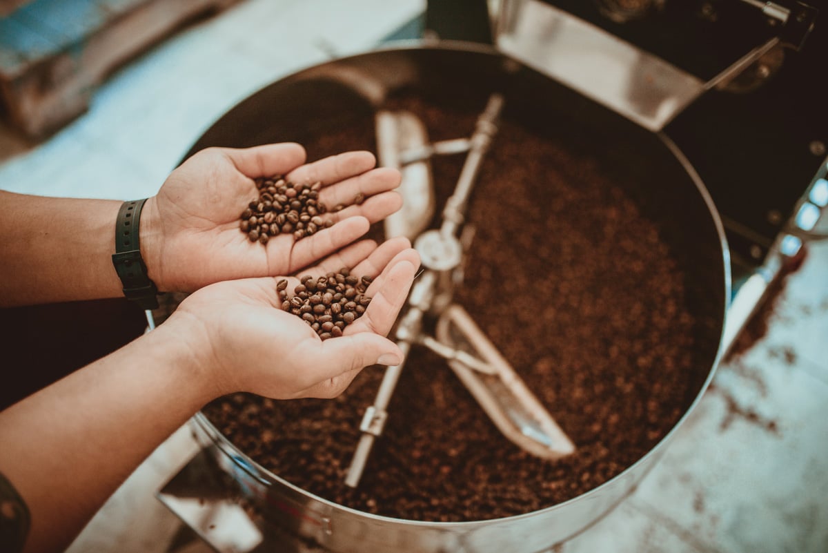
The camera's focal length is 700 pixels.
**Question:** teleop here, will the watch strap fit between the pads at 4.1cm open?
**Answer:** yes

